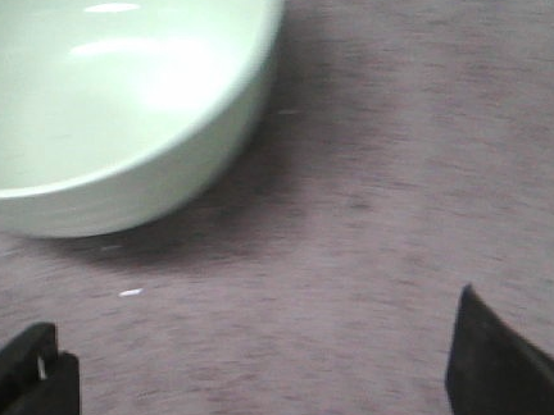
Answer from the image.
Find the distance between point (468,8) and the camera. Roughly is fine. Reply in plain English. The depth is 362mm.
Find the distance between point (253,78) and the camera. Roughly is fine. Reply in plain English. The depth is 226mm.
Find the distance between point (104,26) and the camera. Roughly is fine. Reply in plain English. The depth is 351mm.
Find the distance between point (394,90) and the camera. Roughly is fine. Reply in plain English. The depth is 336mm.
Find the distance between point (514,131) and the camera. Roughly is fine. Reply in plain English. The depth is 317mm.
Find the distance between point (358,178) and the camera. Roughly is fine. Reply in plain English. The depth is 310mm.
